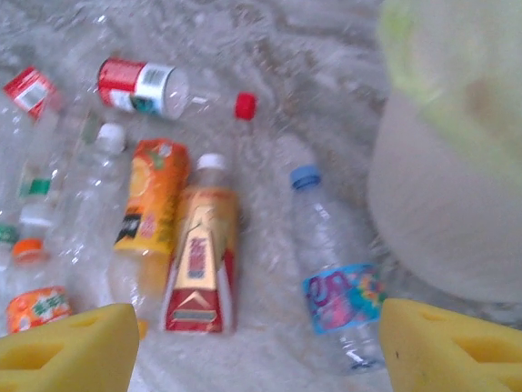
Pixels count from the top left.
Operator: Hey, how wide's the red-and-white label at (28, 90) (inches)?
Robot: 1.8 in
